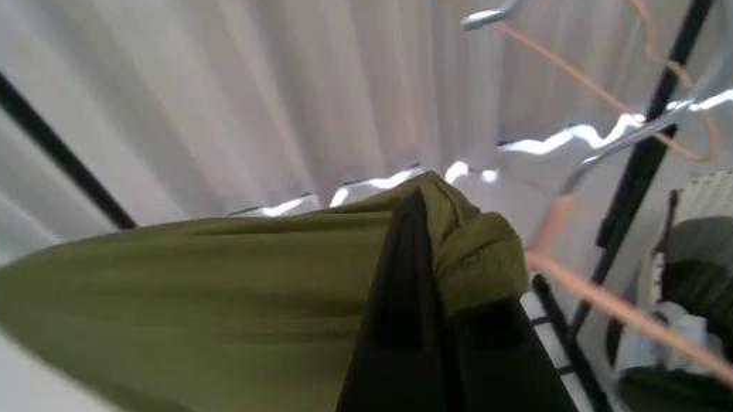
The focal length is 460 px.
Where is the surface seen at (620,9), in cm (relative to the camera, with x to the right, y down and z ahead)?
(70.7, -54.6, 123.0)

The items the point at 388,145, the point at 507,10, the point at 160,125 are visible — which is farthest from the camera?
the point at 388,145

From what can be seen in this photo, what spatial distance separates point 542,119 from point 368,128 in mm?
598

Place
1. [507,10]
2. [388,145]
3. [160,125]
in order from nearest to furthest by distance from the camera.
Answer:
[507,10] < [160,125] < [388,145]

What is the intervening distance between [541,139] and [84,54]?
136.0 cm

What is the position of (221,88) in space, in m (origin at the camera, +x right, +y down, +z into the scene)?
(-0.374, -0.306, 1.215)

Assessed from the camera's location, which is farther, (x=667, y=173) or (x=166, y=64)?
(x=667, y=173)

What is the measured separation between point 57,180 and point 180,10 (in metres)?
0.68

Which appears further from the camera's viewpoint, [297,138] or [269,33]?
[297,138]

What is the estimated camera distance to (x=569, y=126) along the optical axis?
1575 mm

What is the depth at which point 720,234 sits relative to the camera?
998 millimetres

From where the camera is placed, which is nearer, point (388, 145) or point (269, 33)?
point (269, 33)

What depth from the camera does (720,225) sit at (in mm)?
982

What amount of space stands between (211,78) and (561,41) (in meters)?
0.96

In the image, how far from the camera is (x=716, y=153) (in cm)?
144.2

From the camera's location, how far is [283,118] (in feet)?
4.21

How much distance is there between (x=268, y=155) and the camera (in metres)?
1.43

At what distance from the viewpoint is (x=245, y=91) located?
4.063 ft

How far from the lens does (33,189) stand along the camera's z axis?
4.359 feet

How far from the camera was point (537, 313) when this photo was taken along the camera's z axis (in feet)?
3.93

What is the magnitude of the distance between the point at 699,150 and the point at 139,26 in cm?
169.8

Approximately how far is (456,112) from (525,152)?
36.5cm

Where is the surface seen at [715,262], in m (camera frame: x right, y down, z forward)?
(0.855, 0.138, 1.056)
